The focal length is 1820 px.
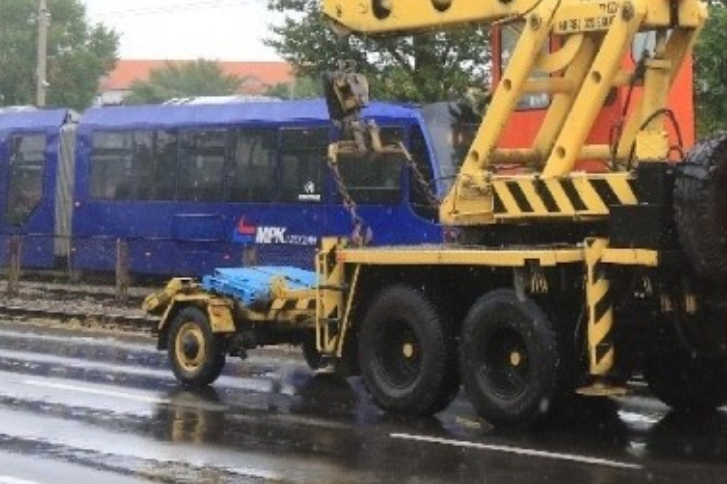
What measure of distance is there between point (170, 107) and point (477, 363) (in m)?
18.2

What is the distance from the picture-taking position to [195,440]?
1354 cm

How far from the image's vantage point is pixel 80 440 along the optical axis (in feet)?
44.2

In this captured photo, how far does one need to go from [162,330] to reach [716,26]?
45.8 ft

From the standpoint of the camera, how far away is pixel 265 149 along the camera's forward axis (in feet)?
96.7

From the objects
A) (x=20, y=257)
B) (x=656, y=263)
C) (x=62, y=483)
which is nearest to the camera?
(x=62, y=483)

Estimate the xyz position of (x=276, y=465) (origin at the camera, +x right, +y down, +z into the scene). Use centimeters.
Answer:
(-58, 150, 1232)

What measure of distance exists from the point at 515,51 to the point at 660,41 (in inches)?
49.1

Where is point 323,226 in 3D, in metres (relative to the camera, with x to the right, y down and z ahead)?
(-0.63, -0.24, 28.51)

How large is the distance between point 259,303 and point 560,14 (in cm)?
425

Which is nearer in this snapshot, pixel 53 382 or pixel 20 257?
pixel 53 382

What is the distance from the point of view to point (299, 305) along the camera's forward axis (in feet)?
56.4

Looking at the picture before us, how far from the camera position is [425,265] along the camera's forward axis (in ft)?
50.3

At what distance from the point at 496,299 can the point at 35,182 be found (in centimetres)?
2148

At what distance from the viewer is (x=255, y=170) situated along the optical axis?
1167 inches

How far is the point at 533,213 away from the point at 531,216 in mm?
47

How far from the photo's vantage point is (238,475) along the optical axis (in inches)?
467

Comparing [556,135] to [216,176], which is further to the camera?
[216,176]

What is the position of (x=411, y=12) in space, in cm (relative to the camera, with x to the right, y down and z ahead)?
(44, -209, 1649)

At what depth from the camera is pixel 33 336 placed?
2445cm

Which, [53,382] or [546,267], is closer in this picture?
[546,267]

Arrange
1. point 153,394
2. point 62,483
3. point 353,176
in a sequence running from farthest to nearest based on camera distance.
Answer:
point 353,176, point 153,394, point 62,483

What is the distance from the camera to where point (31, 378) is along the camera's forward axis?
1809cm
